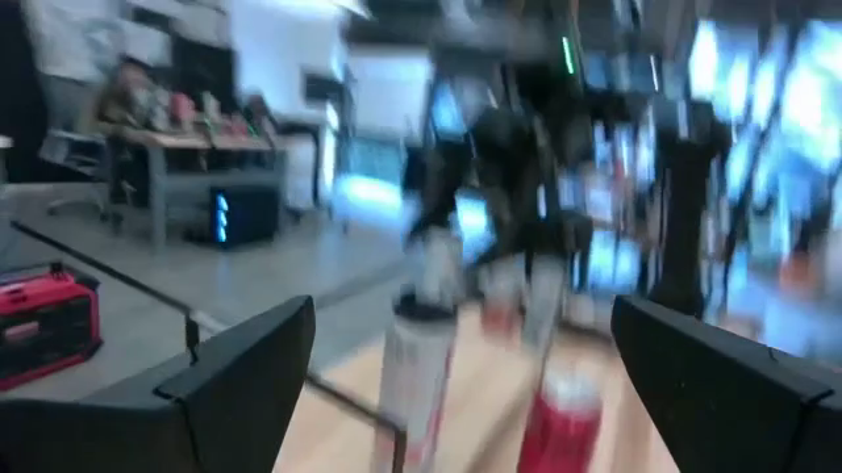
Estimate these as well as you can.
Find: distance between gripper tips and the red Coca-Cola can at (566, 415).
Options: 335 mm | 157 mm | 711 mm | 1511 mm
335 mm
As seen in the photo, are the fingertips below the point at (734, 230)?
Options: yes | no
yes
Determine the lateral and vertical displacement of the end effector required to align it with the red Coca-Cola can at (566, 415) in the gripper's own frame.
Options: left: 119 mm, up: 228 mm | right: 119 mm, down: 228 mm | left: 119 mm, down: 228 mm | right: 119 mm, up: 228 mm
right: 119 mm, down: 228 mm
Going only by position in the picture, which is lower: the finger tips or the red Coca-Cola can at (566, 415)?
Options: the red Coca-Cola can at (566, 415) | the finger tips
the red Coca-Cola can at (566, 415)
